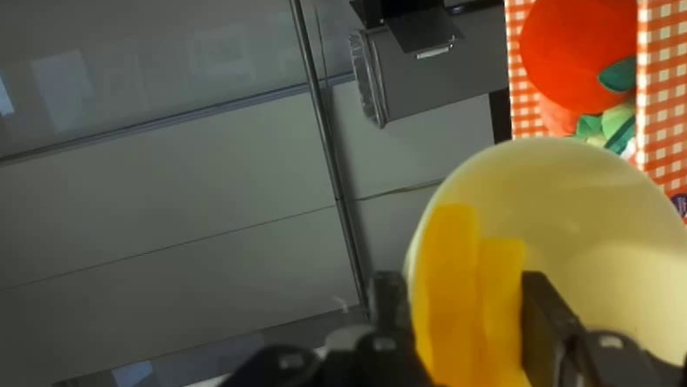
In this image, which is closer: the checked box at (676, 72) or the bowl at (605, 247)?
the bowl

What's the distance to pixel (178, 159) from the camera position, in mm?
2977 millimeters

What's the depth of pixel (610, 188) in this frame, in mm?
191 millimeters

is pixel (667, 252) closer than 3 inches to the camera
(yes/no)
no

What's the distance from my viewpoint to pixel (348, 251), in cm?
328.6 centimeters

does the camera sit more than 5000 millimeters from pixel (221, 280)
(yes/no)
no

